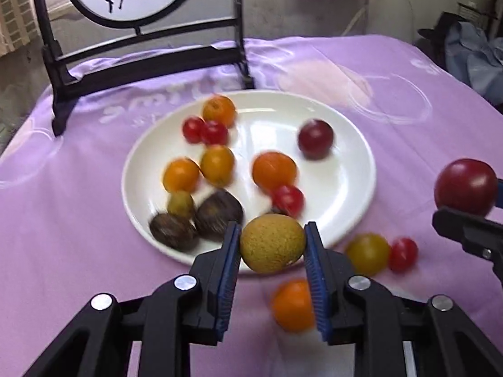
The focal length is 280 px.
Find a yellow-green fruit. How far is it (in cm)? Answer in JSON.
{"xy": [273, 241], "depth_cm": 11.1}
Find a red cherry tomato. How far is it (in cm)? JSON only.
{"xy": [404, 251], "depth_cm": 20.0}
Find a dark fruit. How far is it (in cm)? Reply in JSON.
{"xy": [466, 186], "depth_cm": 11.7}
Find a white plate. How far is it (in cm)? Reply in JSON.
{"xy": [336, 184], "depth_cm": 27.7}
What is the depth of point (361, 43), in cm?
57.8
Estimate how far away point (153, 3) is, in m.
0.35
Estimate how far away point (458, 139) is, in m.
0.34
